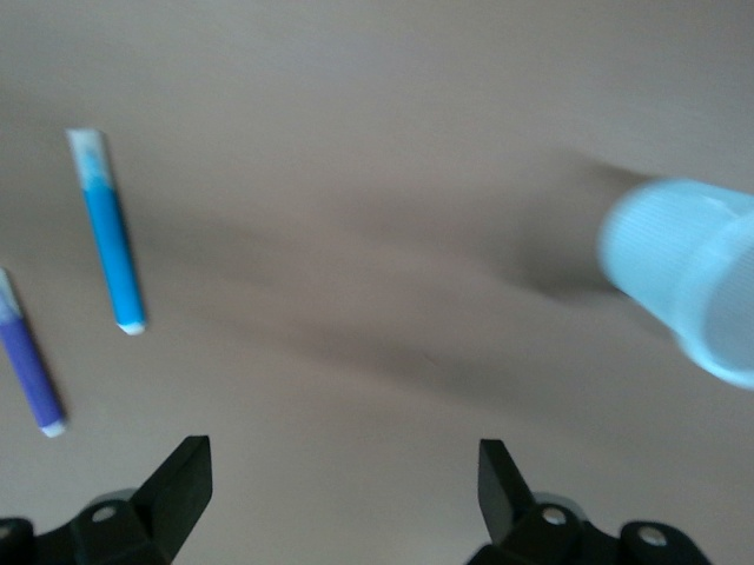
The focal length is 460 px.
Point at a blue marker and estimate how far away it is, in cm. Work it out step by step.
Pixel: (87, 141)
Edges: (83, 129), (135, 334)
Size in pixels = √((135 - 83)² + (334 - 129)²) = 211 px
Real size ≈ 13.5 cm
Depth = focal length × real size / size in pixels = 460 × 13.5 / 211 = 29.4 cm
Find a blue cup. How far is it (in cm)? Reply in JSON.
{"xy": [676, 238], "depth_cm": 22.6}
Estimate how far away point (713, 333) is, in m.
0.209
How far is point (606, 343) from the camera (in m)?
0.323
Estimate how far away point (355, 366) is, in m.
0.332
